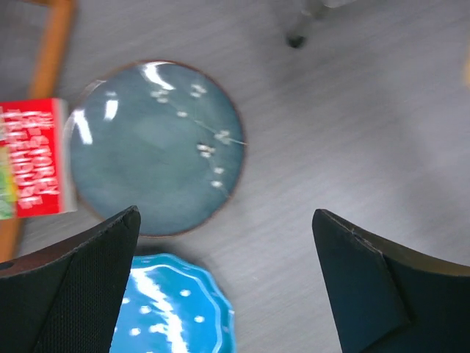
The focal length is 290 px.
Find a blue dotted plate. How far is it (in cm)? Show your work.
Location: (154, 129)
Edge pixels: (70, 159), (244, 137)
Size in the image = √((244 − 70)² + (159 − 137)²) = 175 px
True size ≈ 20.5 cm
Distance from the camera = focal length × true size / size in the image = 290 × 20.5 / 175 = 34.0 cm
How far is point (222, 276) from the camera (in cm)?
36.4
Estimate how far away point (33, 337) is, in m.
0.069
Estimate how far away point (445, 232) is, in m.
0.391
